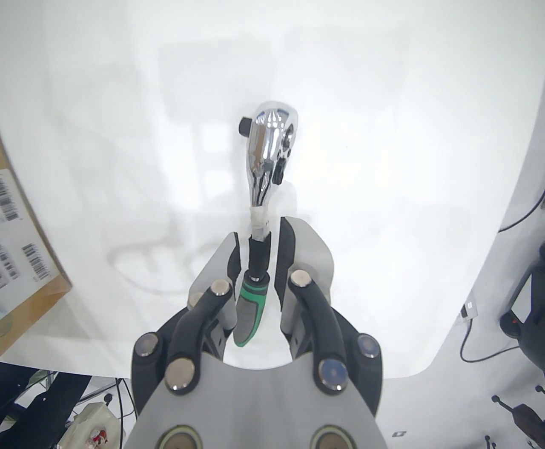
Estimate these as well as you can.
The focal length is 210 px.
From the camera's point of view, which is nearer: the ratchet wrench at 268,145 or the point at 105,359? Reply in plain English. The closer one is the ratchet wrench at 268,145.
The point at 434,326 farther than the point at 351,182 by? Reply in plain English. 68 mm.
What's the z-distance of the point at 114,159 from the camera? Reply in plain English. Depth: 143 mm.
